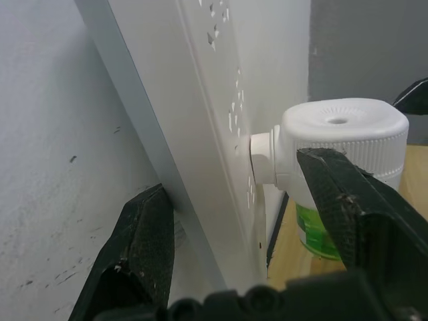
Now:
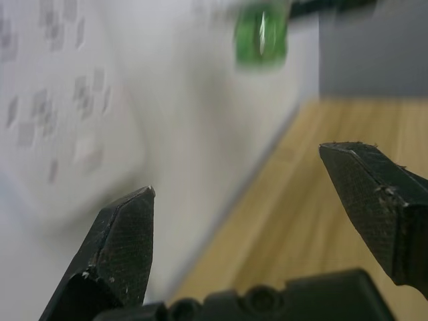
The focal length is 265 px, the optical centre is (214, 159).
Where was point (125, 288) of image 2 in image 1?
on the gripper
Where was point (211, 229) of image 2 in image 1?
hidden
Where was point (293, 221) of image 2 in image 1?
hidden
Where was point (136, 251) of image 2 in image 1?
on the gripper
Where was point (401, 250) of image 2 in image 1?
on the gripper
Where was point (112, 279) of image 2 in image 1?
on the gripper
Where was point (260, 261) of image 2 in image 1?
out of view
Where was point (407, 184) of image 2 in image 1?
on the gripper
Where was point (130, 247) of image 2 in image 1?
on the gripper
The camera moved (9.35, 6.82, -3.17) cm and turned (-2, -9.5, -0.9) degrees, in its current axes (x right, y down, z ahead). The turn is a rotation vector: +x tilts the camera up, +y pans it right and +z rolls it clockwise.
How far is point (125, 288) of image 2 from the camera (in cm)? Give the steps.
Match in image 1: it moves with the camera, so can't triangulate
Estimated depth ≈ 7.0 cm
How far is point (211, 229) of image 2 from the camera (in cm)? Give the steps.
Match in image 1: hidden, so can't triangulate
Estimated depth ≈ 35.8 cm
